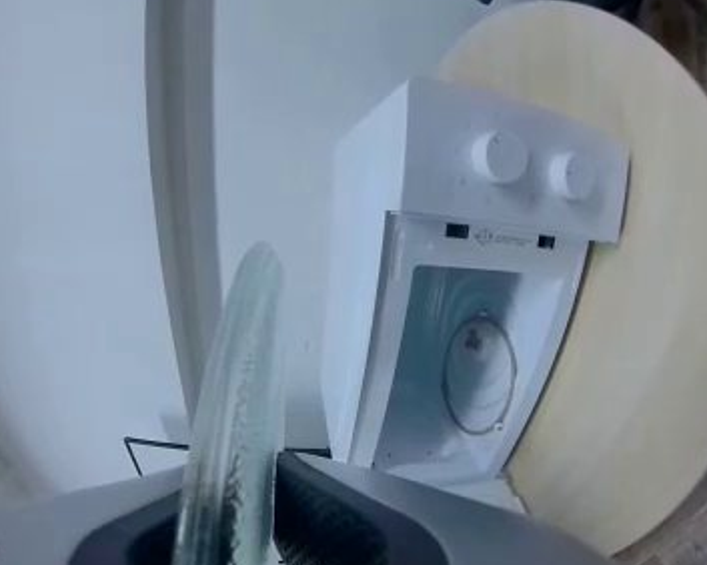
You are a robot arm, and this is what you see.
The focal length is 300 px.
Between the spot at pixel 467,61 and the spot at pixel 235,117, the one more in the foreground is the spot at pixel 467,61.
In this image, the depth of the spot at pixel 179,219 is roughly 88 centimetres.
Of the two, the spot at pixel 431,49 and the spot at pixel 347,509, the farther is the spot at pixel 431,49.
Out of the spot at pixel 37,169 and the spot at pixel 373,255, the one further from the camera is the spot at pixel 37,169.
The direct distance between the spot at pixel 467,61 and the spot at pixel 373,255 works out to 52 centimetres.
